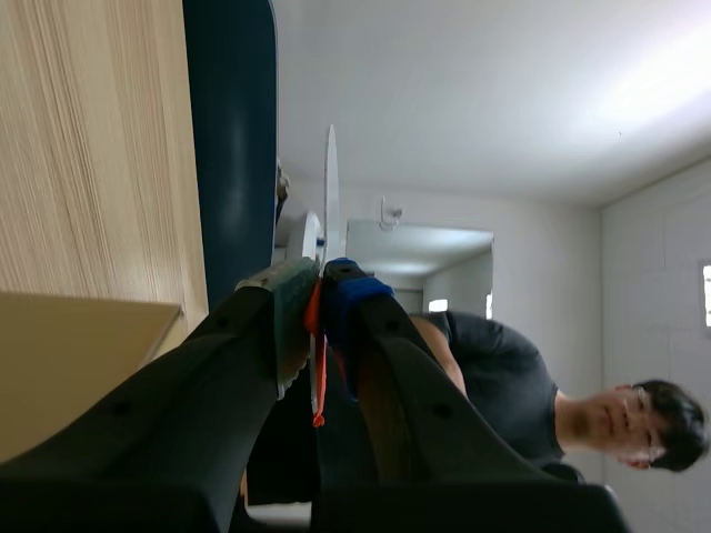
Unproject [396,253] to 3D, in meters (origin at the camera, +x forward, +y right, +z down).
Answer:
(3.033, 0.233, -0.071)

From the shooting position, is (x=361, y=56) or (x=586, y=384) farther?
(x=586, y=384)

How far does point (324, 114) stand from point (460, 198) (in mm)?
1117

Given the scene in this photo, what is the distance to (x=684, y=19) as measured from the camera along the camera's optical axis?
45.43 inches

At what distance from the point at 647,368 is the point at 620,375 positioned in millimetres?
206

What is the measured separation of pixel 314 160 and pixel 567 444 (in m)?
1.783

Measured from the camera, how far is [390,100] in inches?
66.22

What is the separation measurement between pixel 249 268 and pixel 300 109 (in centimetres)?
136.0

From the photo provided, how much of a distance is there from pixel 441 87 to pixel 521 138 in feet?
1.738

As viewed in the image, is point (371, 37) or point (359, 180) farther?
point (359, 180)

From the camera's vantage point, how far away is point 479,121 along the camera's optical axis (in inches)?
70.27

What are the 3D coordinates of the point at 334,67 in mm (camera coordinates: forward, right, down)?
(1486, -95, -676)

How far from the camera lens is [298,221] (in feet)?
7.435

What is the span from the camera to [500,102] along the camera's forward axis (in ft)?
5.339

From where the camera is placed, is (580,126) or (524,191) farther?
(524,191)

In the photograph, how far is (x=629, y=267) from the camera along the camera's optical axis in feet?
7.612

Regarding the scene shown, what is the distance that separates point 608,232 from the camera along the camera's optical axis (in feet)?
8.283

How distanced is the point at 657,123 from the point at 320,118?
1339 mm

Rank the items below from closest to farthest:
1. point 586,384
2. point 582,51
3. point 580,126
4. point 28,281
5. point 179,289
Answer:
1. point 28,281
2. point 179,289
3. point 582,51
4. point 580,126
5. point 586,384

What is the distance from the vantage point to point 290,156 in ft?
7.447

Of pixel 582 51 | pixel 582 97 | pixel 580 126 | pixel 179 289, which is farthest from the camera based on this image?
pixel 580 126

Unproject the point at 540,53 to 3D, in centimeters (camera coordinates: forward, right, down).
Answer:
(133.2, 55.1, -65.1)

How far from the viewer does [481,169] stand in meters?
2.242
